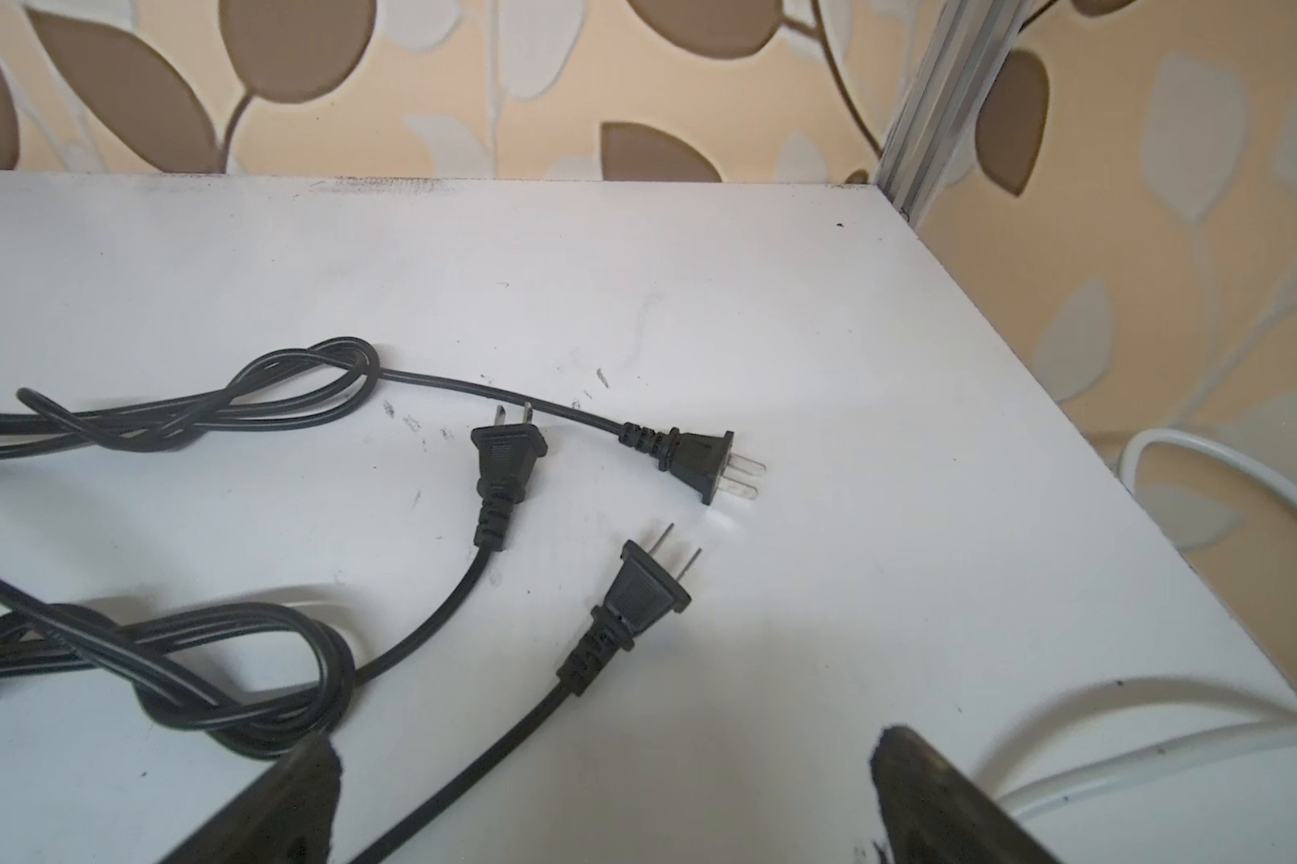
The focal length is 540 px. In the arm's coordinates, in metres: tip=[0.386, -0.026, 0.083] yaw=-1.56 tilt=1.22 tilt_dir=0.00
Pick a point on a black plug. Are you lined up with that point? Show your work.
Black plug: pixel (648, 593)
Going straight down, the gripper lands at: (588, 853)
Gap right in the image ≈ 0.018 m
Gap up in the image ≈ 0.063 m
Image right, in the arm's axes = (cos(yaw), sin(yaw)) = (cos(-1.56), sin(-1.56)) = (0.011, -1.000)
Image up, in the arm's axes = (-sin(yaw), cos(yaw)) = (1.000, 0.011)
Move = gap right × image right + gap up × image up = 0.018 × (0.011, -1.000) + 0.063 × (1.000, 0.011) = (0.063, -0.017) m
Target = tip + move = (0.386, -0.026) + (0.063, -0.017) = (0.449, -0.043) m
Length of the move = √(0.063² + (-0.017)²) = 0.065 m
Lined up (within 0.02 m)? 0.065 ≥ 0.02, so no
